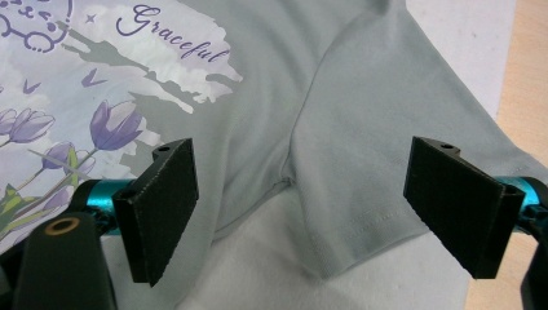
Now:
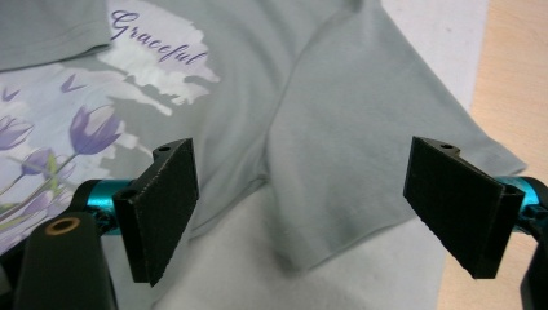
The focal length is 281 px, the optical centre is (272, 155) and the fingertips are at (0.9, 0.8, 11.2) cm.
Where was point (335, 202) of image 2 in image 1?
[360, 208]
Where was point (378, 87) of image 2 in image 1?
[402, 91]
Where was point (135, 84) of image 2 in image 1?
[156, 80]
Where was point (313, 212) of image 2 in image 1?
[337, 217]
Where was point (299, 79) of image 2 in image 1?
[322, 81]
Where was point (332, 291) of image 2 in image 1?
[356, 299]
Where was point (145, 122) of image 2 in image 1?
[167, 119]
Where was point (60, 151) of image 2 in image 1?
[80, 146]
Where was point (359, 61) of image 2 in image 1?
[384, 64]
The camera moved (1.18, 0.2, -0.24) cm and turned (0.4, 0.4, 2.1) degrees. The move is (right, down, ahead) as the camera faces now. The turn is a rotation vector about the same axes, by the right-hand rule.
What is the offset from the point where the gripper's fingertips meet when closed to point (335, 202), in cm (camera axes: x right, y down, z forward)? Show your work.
Match in image 1: (360, 208)
Lens distortion: small
With the camera's turn undone = (360, 208) rotated by (-0.4, -0.4, -2.1) degrees = (360, 207)
Parallax in x = 360 - 335 = 25 px
Pixels from centre = 360 - 272 = 88 px
Depth = (focal length * move right - pixels from centre * move ahead) / parallax = (281 * 1.18 - 88 * (-0.24)) / 25 = (331.58 - (-21.12)) / 25 = 352.7 / 25 = 14.1 cm
Right of the camera = (x - centre x) * depth / focal length = (335 - 272) * 14.1 / 281 = 3.2 cm
Down from the camera = (y - centre y) * depth / focal length = (202 - 155) * 14.1 / 281 = 2.4 cm
From the fingertips = (right, down, depth) - fingertips = (3.2, 2.4, 14.1) - (0.9, 0.8, 11.2) = (2.3, 1.6, 2.9) cm
If I closed now, would that point be between the fingertips? no
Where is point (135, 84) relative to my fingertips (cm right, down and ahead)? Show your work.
Match in image 1: (156, 80)
Lens distortion: small
With the camera's turn undone = (156, 80) rotated by (-0.4, -0.4, -2.1) degrees = (151, 86)
Parallax in x = 151 - 135 = 16 px
Pixels from centre = 151 - 272 = -121 px
Depth = (focal length * move right - pixels from centre * move ahead) / parallax = (281 * 1.18 - (-121) * (-0.24)) / 16 = (331.58 - 29.04) / 16 = 302.54 / 16 = 18.9 cm
Right of the camera = (x - centre x) * depth / focal length = (135 - 272) * 18.9 / 281 = -9.2 cm
Down from the camera = (y - centre y) * depth / focal length = (84 - 155) * 18.9 / 281 = -4.8 cm
From the fingertips = (right, down, depth) - fingertips = (-9.2, -4.8, 18.9) - (0.9, 0.8, 11.2) = (-10.1, -5.6, 7.7) cm
If I closed now, would that point be between the fingertips? no
